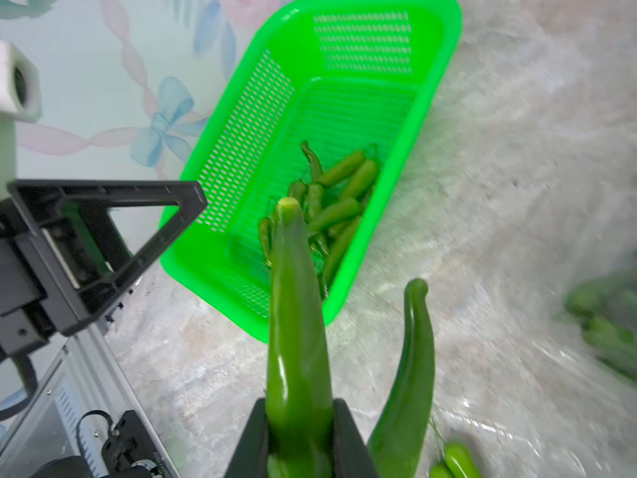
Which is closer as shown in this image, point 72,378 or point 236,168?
point 236,168

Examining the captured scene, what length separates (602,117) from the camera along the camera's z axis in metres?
0.308

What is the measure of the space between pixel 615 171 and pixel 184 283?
0.440 m

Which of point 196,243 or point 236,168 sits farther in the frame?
point 236,168

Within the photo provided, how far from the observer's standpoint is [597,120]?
30.9 centimetres

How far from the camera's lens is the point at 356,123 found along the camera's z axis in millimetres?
416

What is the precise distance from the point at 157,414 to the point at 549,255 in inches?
19.62

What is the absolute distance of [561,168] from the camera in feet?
1.007

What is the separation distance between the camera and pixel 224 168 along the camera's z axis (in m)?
0.408

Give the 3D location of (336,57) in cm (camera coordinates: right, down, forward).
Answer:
(2.5, -24.2, 43.0)

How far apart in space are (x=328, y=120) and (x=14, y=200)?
37.7 cm

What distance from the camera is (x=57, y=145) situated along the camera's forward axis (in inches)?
15.33

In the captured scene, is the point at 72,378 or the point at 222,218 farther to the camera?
the point at 72,378

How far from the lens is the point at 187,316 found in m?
0.428

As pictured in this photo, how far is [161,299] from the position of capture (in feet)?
1.504

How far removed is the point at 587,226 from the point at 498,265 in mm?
81

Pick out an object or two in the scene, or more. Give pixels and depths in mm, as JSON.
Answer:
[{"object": "bright green perforated plastic basket", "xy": [448, 27], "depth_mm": 297}]

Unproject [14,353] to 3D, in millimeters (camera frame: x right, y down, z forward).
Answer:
(-129, 45, 119)
